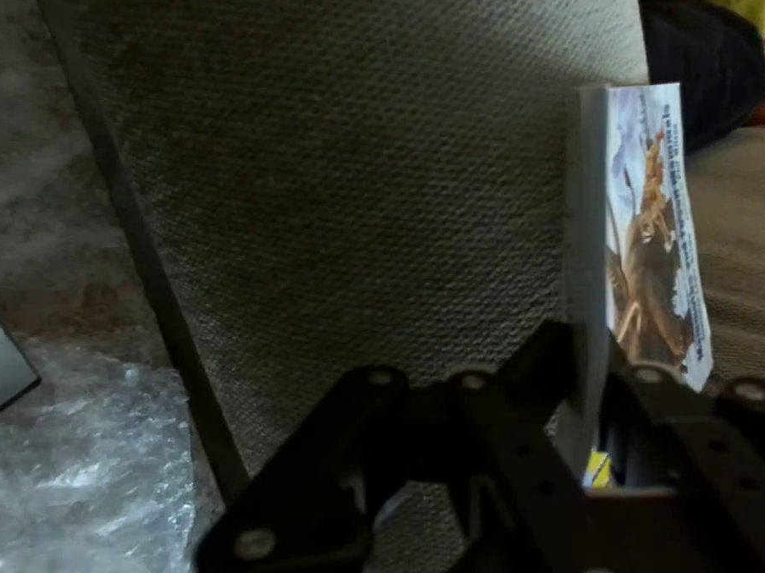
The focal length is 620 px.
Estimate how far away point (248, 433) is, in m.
0.253
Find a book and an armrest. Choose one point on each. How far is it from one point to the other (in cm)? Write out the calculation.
Book: pixel (653, 251), depth: about 19.1 cm
Armrest: pixel (357, 175), depth: about 19.3 cm
Offset across the image: about 9.4 cm
Depth offset = 19.3 - 19.1 = 0.2 cm
Total distance = sqrt(offset across the image^2 + depth offset^2) = sqrt(9.4^2 + 0.2^2) = 9.4 cm
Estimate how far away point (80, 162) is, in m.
0.247
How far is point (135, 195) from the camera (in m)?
0.245
